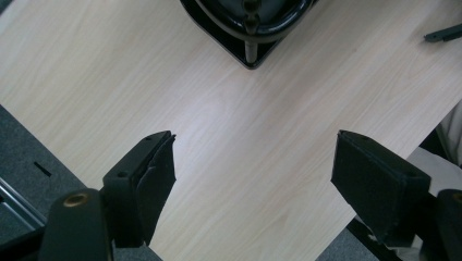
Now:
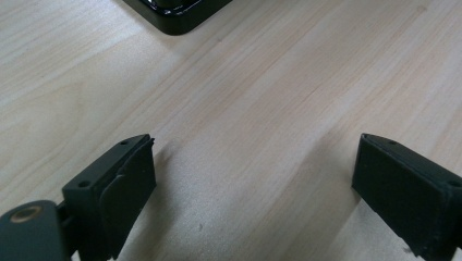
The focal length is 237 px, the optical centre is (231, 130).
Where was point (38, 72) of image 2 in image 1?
[204, 88]
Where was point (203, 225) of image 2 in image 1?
[268, 137]
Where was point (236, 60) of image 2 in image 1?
[276, 80]
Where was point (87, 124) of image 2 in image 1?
[227, 108]
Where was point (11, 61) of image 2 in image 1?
[193, 84]
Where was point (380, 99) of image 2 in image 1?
[328, 94]
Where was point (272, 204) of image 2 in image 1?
[288, 131]
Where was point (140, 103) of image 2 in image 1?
[243, 99]
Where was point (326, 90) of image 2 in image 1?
[308, 91]
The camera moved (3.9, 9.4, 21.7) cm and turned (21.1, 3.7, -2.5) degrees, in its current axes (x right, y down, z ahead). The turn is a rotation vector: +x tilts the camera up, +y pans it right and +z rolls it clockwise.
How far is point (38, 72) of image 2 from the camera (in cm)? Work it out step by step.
Match in image 1: (204, 88)
Lens distortion: small
Without the rotation = (204, 88) rotated by (-21.1, -3.7, 2.5) degrees = (188, 175)
Shift in x = 188 - 38 = 150 px
Pixels from centre = 188 - 231 = -43 px
Depth = (focal length · move right - pixels from centre · move ahead) / shift = (237 · 3.9 - (-43) · 21.7) / 150 = (924.3 - (-933.1)) / 150 = 1857.4 / 150 = 12.4 cm
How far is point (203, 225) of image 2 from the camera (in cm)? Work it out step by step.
Match in image 1: (268, 137)
Lens distortion: small
Without the rotation = (268, 137) rotated by (-21.1, -3.7, 2.5) degrees = (252, 231)
Shift in x = 252 - 203 = 49 px
Pixels from centre = 252 - 231 = 21 px
Depth = (focal length · move right - pixels from centre · move ahead) / shift = (237 · 3.9 - 21 · 21.7) / 49 = (924.3 - 455.7) / 49 = 468.6 / 49 = 9.6 cm
